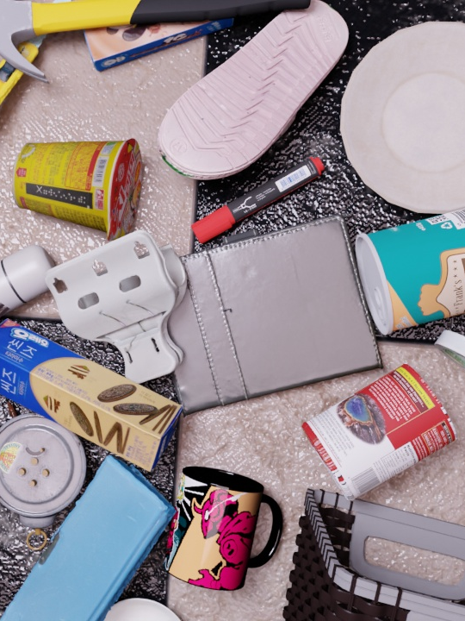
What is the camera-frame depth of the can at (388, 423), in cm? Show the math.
Edge pixels: (324, 464), (437, 397)
True size parallel to the image plane ≈ 12.6 cm
Size in the image = √((437 − 324)² + (464 − 397)²) = 131 px
Focal length ≈ 790 px
Distance from the camera = focal length × true size ÷ size in the image = 790 × 12.6 ÷ 131 = 76.0 cm
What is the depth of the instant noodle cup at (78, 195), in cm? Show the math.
Edge pixels: (13, 189), (141, 189)
True size parallel to the image plane ≈ 12.9 cm
Size in the image = 141 − 13 = 128 px
Distance from the camera = focal length × true size ÷ size in the image = 790 × 12.9 ÷ 128 = 79.6 cm
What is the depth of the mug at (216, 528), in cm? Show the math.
Edge pixels: (235, 473), (216, 589)
True size parallel to the image plane ≈ 11.7 cm
Size in the image = √((235 − 216)² + (589 − 473)²) = 118 px
Distance from the camera = focal length × true size ÷ size in the image = 790 × 11.7 ÷ 118 = 78.3 cm
